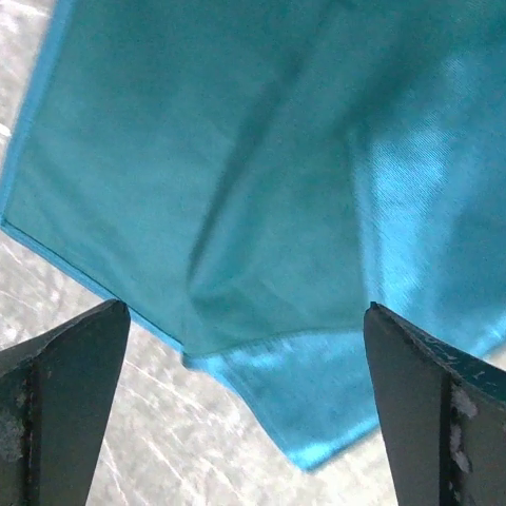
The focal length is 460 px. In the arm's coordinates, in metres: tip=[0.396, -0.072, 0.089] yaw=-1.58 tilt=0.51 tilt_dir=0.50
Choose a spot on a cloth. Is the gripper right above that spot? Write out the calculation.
Cloth: pixel (290, 160)
Spot straight below the gripper: (293, 224)
Error right in the picture ≈ -0.002 m
Error up in the picture ≈ 0.031 m
Picture right, in the arm's axes = (cos(yaw), sin(yaw)) = (cos(-1.58), sin(-1.58)) = (-0.009, -1.000)
Picture up, in the arm's axes = (-sin(yaw), cos(yaw)) = (1.000, -0.009)
Move = error right × picture right + error up × picture up = -0.002 × (-0.009, -1.000) + 0.031 × (1.000, -0.009) = (0.031, 0.002) m
Target = tip + move = (0.396, -0.072) + (0.031, 0.002) = (0.427, -0.070) m
Length of the move = √(0.031² + 0.002²) = 0.031 m
Lined up (within 0.02 m)? 0.031 ≥ 0.02, so no
